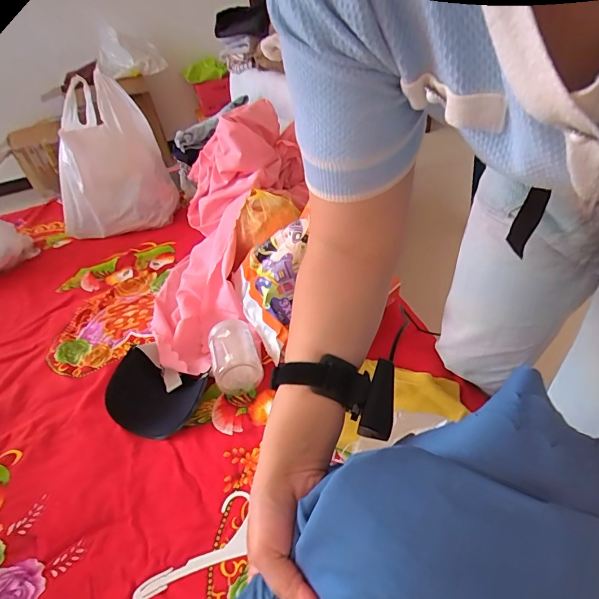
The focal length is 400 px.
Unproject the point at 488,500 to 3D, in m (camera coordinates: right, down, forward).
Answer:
(0.120, 0.128, 0.254)

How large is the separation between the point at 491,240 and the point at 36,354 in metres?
0.89

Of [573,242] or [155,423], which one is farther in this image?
[155,423]

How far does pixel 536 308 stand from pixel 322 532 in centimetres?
43.1

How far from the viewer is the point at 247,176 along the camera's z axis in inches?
34.37

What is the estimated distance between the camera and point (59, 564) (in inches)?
21.36

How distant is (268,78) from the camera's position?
1.38 m

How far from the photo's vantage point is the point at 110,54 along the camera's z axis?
2.12 m

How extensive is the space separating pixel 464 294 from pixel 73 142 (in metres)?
0.97

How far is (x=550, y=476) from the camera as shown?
10.53 inches

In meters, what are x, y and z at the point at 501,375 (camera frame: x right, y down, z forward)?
(0.316, 0.119, 0.626)

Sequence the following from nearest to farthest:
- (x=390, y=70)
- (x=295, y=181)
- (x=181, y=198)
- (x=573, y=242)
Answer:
1. (x=390, y=70)
2. (x=573, y=242)
3. (x=295, y=181)
4. (x=181, y=198)

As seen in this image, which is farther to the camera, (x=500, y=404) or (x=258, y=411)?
(x=258, y=411)

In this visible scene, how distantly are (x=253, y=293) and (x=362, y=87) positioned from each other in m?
0.50

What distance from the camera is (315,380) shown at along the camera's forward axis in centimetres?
33.8

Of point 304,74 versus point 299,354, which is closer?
point 304,74

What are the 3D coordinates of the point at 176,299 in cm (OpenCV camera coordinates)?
(-26.5, 0.1, 86.4)

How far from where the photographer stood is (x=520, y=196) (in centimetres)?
45.9

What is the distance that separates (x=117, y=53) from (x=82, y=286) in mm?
1750

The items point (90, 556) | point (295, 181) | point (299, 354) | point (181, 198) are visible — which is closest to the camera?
point (299, 354)

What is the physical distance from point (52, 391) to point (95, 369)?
8.5cm

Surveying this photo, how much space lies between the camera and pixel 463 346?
62.2 cm

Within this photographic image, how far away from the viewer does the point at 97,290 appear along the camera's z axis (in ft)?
3.34
